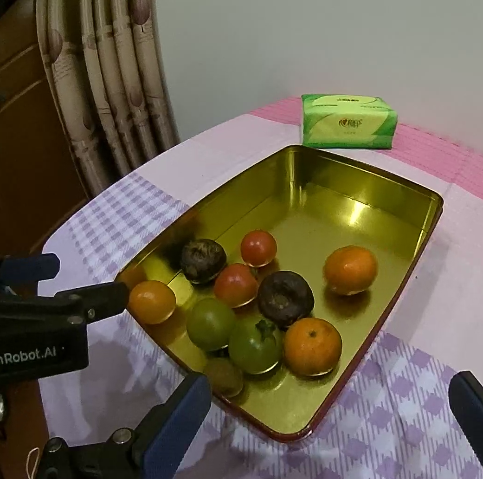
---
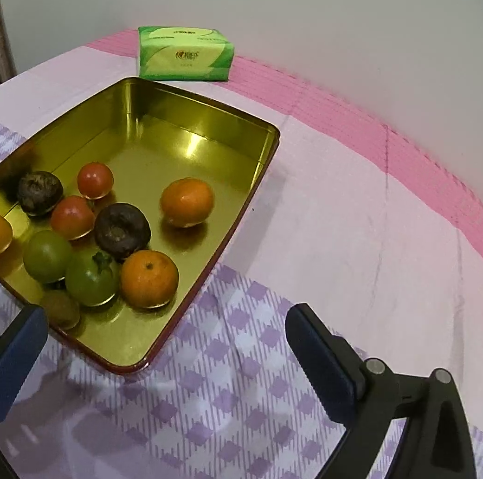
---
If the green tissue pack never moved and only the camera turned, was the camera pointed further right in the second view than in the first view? Yes
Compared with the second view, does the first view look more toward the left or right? Left
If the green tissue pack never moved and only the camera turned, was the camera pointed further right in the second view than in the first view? Yes
